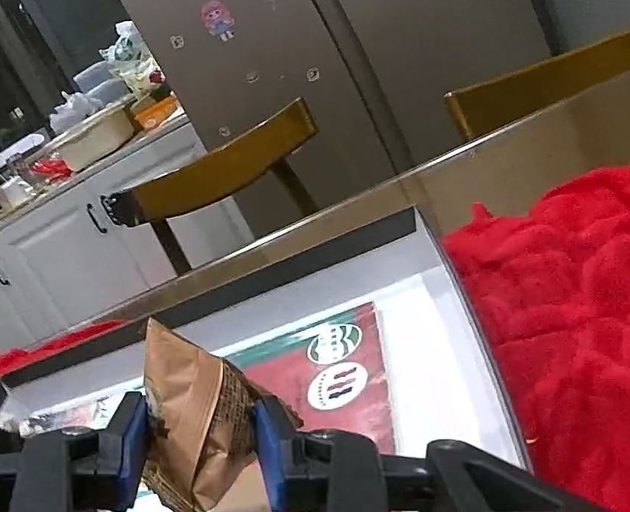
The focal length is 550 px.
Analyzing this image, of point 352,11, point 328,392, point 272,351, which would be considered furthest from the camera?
point 352,11

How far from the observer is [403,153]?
1399mm

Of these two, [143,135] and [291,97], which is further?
[143,135]

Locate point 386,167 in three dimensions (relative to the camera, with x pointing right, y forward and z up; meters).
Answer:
(0.184, 1.405, 0.223)

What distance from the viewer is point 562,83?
600mm

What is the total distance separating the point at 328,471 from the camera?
0.303 feet

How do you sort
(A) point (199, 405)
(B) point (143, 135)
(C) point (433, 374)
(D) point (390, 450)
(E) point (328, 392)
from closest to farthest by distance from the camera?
(A) point (199, 405), (D) point (390, 450), (C) point (433, 374), (E) point (328, 392), (B) point (143, 135)

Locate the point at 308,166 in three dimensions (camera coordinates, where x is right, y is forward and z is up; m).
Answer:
(-0.012, 1.395, 0.223)

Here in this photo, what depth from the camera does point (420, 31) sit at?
1.282 metres

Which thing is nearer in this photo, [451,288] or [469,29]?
[451,288]

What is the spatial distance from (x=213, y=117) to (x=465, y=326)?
1190mm

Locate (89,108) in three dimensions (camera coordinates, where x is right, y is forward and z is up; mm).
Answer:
(-747, 1749, 511)

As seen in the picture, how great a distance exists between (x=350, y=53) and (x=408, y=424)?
120.6cm

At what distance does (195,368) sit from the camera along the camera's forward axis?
0.453ft

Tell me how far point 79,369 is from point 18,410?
0.066m

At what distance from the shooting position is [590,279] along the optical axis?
250 millimetres

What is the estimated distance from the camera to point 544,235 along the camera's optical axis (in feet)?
0.943

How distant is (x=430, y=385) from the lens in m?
0.237

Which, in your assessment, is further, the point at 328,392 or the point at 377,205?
the point at 377,205

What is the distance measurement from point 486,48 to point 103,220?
1.305 meters

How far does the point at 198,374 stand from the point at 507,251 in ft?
0.690

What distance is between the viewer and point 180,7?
1215mm

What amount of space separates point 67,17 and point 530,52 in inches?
66.62
